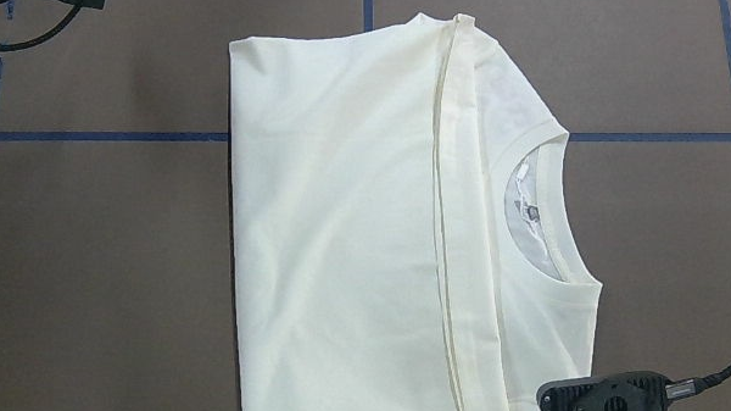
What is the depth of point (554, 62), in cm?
93.2
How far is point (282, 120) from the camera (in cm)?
87.5
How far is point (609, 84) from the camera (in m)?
0.93
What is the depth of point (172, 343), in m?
0.82
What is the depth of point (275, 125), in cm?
87.2
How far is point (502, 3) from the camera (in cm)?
96.6
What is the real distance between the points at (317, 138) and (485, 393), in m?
0.31
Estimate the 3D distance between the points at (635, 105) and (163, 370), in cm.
55.9
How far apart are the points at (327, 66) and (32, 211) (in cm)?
33.6
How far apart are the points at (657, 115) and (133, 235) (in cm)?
56.3
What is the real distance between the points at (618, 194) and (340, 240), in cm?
29.1
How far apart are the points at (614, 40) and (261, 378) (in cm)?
52.9
